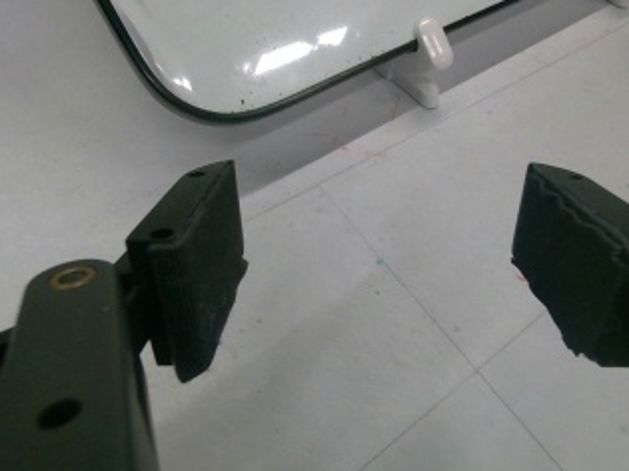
The depth at point (28, 88) is 208 millimetres.
The z-distance from the camera to point (498, 116) is 201 millimetres.
The camera is separated from point (290, 448) by 127 millimetres.
The camera's distance to point (102, 222) comes out to 169 millimetres.
The estimated depth of point (80, 58) from the camera is 220 millimetres.
As for point (498, 158) and point (388, 314), the farther away is point (498, 158).
The estimated distance from point (498, 158) to point (80, 58) is 204 millimetres.
A string stretched from point (498, 116) to point (388, 314) would measure 118 millimetres.
